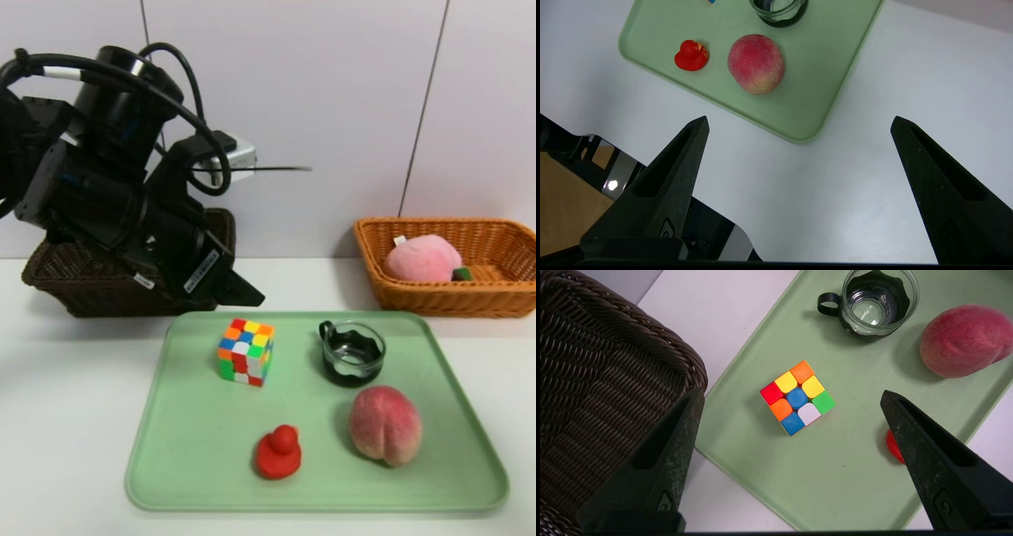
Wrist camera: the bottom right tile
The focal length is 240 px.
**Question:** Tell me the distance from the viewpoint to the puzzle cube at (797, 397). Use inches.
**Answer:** 9.2 inches.

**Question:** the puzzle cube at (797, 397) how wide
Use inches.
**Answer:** 2.2 inches.

